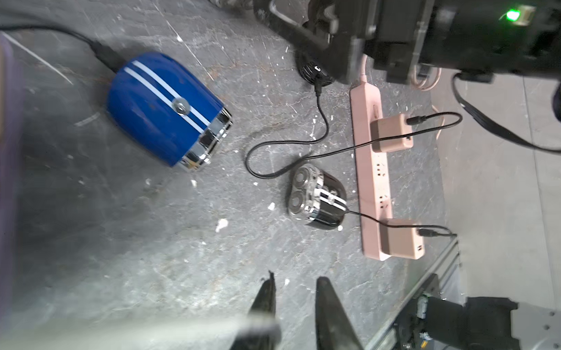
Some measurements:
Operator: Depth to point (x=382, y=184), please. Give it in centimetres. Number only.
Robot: 31.3
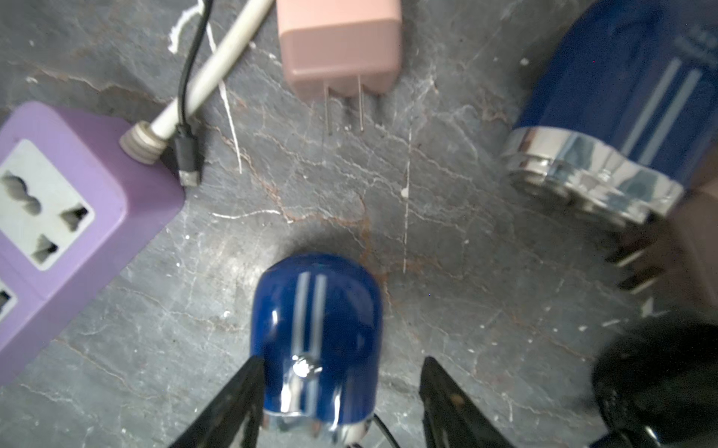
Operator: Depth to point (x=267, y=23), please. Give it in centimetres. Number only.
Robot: 10.5
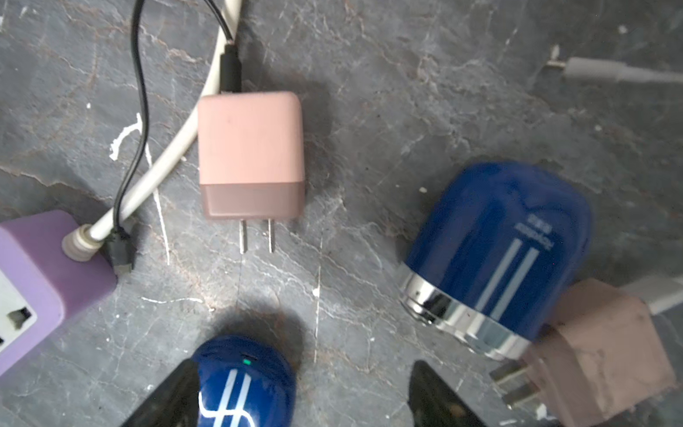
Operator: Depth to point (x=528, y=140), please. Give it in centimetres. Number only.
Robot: 13.9
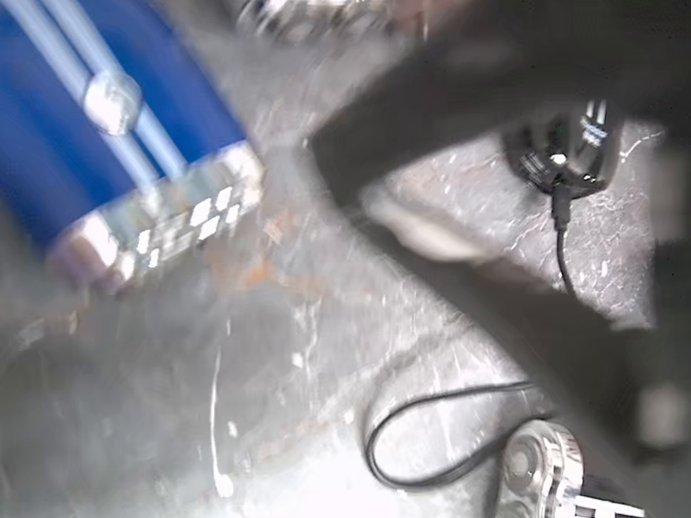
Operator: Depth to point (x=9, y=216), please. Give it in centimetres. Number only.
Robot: 15.8
